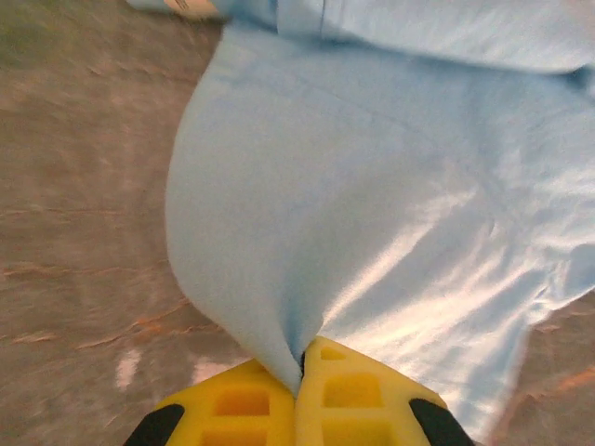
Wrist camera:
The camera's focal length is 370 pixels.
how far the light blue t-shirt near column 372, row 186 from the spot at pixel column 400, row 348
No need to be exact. about 7cm
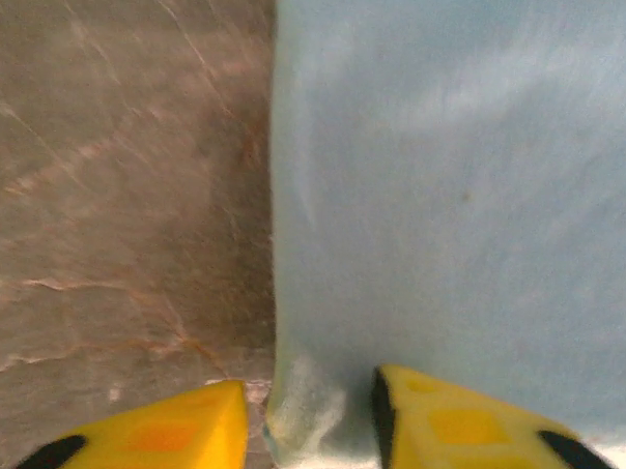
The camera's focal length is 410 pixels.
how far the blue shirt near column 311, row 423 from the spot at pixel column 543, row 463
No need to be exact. about 6cm
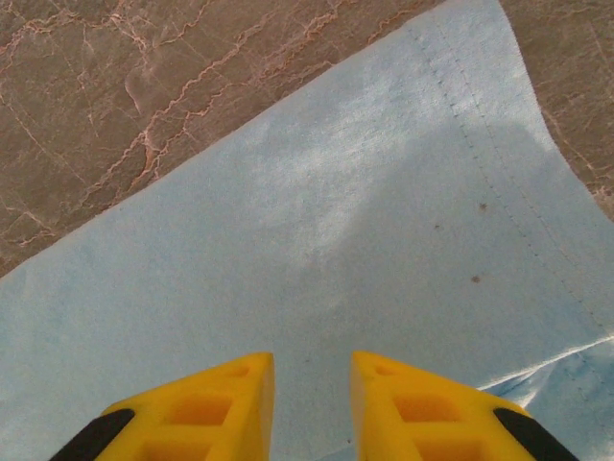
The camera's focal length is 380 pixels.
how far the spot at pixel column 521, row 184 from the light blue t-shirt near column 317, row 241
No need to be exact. about 7cm
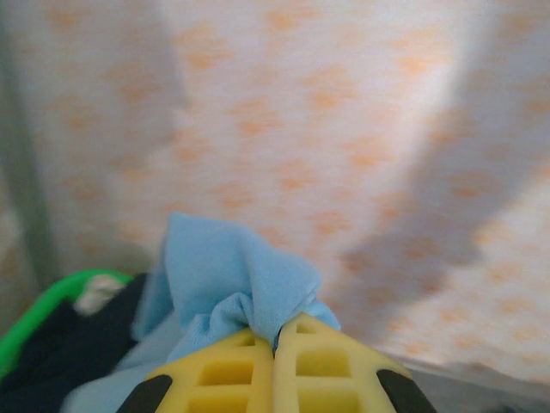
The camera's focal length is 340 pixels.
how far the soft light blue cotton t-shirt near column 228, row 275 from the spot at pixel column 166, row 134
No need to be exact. about 36cm
